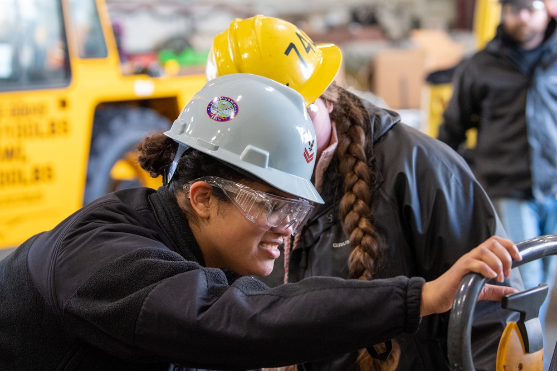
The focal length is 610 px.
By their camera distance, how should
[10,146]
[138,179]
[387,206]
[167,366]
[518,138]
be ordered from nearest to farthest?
[167,366], [387,206], [518,138], [10,146], [138,179]

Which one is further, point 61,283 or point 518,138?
point 518,138

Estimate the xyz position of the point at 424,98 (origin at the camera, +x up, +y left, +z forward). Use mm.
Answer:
(1276, -2155, 8992)

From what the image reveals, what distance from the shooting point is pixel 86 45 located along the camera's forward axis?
5453mm

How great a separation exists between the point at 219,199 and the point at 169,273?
294 mm

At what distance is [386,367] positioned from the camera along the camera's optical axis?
1.72 metres

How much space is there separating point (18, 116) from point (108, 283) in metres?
3.96

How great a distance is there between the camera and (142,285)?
1.23 m

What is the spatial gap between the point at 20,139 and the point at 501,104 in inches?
138

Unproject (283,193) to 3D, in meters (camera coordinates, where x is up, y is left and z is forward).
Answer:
(-0.02, -0.01, 1.51)

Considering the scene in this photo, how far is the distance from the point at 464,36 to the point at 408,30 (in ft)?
3.75

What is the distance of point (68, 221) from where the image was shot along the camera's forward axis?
1.47 meters

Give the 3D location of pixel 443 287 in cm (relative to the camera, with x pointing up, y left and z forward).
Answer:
(-20, -32, 119)

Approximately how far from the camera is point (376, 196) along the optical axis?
71.1 inches

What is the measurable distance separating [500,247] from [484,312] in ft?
1.90

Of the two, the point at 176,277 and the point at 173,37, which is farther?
the point at 173,37

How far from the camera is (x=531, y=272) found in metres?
3.40

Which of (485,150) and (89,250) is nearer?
(89,250)

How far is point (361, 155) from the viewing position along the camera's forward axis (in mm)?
1830

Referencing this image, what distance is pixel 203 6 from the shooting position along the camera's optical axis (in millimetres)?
10906

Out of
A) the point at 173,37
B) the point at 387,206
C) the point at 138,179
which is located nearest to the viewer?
the point at 387,206

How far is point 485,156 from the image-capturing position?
3.80 m

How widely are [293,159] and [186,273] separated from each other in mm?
437
